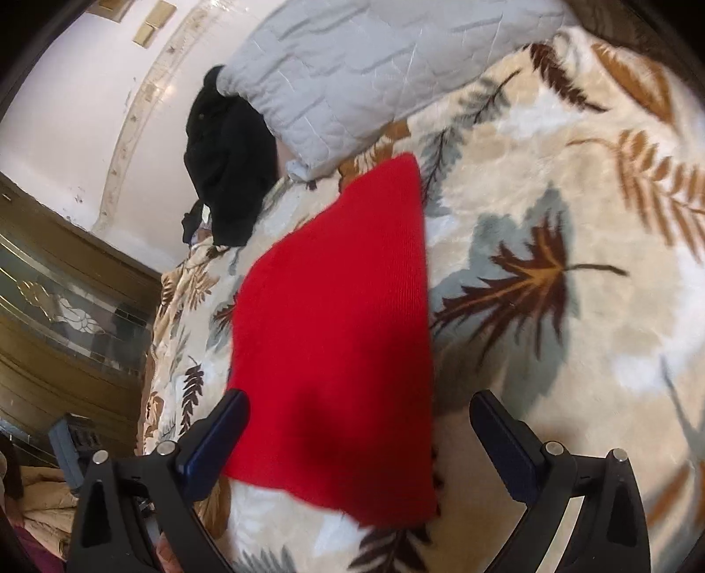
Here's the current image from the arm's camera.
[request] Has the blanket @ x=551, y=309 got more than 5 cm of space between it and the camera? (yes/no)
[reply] Yes
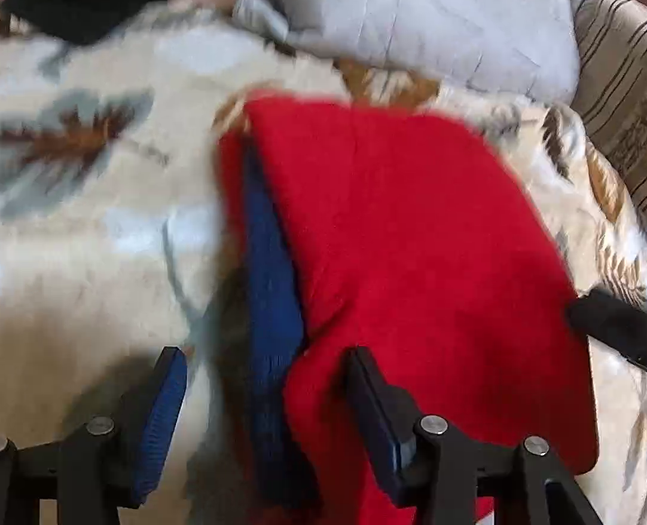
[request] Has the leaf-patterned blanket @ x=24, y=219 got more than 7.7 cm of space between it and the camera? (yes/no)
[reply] Yes
